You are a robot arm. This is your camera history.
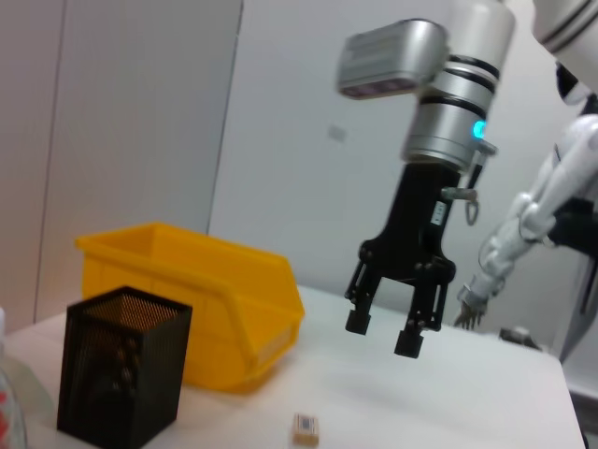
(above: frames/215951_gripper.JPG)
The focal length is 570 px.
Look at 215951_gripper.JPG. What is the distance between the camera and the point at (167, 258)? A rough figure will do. about 0.69m
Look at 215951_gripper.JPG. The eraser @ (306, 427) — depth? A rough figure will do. about 0.51m
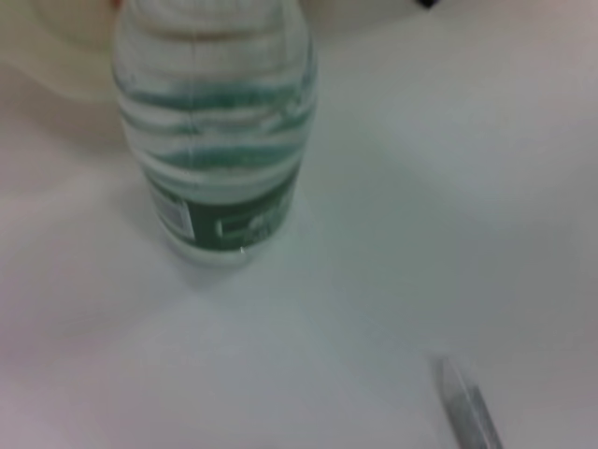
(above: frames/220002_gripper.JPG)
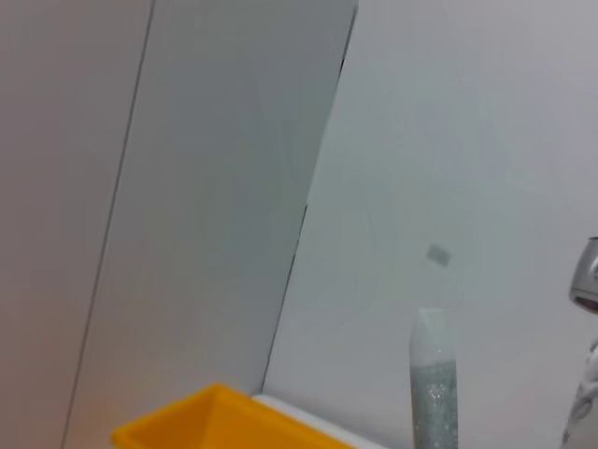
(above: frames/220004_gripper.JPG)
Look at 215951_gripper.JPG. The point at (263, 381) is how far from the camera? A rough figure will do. about 0.61m
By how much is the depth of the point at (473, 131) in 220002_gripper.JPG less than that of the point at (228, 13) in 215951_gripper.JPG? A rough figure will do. 0.60m
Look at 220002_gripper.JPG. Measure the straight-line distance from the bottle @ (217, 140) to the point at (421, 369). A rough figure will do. about 0.14m
